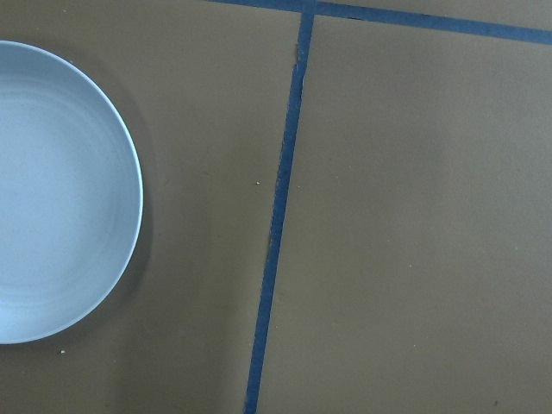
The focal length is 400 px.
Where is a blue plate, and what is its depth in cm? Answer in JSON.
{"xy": [72, 178], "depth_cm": 31.7}
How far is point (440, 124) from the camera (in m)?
0.310
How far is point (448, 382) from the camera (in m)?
0.319
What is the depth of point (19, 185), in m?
0.318
